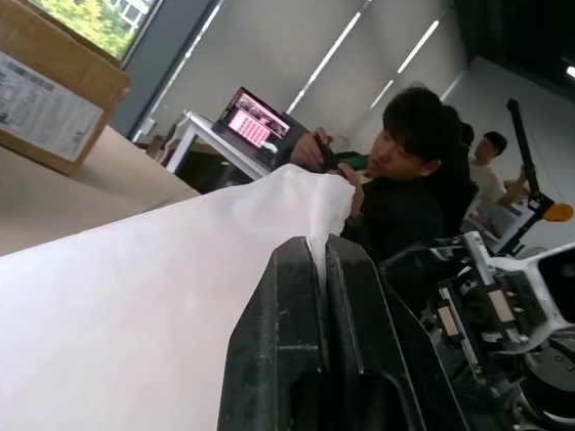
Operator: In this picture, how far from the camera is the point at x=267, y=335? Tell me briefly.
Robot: Approximately 62 millimetres.
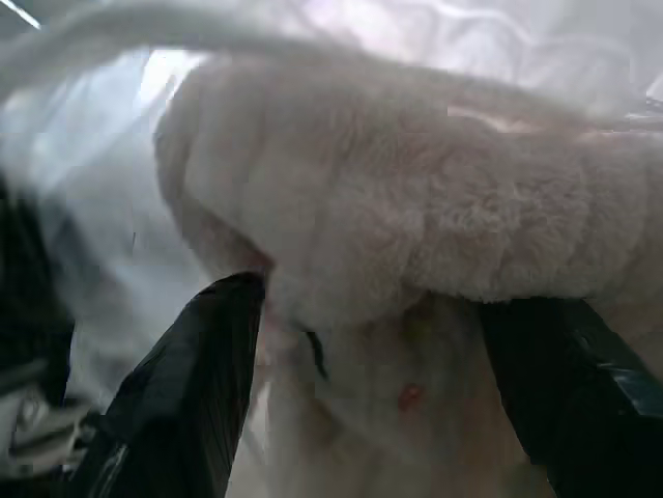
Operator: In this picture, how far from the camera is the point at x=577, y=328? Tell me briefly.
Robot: Approximately 63 millimetres.
